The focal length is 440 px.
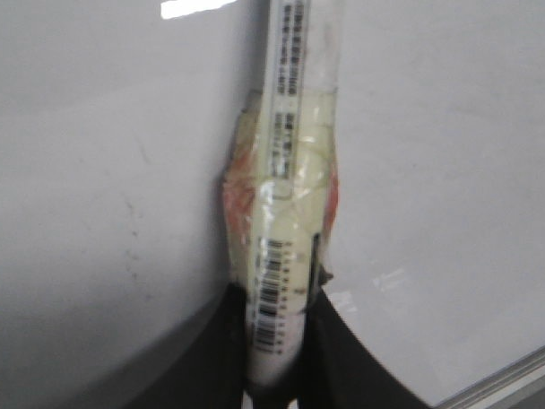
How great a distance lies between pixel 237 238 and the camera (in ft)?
0.324

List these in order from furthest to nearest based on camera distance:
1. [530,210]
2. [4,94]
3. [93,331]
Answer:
[530,210], [93,331], [4,94]

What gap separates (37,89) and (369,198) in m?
0.089

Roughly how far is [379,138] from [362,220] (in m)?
0.025

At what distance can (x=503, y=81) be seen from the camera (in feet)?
0.428

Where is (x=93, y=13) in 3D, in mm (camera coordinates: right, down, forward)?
(-36, -38, 88)

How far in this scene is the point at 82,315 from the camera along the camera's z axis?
4.40 inches

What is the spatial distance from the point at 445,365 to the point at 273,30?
143 millimetres

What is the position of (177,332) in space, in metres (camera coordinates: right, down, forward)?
(-0.026, 0.035, 0.123)

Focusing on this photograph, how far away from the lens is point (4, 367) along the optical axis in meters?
0.110

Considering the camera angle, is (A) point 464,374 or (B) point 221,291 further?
(A) point 464,374

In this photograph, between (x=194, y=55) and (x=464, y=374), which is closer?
(x=194, y=55)

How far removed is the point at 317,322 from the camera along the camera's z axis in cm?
9.3

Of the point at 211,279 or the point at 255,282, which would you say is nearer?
the point at 255,282

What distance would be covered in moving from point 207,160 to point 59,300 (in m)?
0.049

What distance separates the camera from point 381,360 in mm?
157

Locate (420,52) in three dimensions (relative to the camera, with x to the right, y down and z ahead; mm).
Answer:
(40, -41, 118)

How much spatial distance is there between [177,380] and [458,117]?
105mm

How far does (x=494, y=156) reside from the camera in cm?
14.0

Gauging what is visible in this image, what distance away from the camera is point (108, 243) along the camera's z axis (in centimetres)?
10.7

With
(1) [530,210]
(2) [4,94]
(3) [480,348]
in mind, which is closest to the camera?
(2) [4,94]

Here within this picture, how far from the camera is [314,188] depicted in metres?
0.089
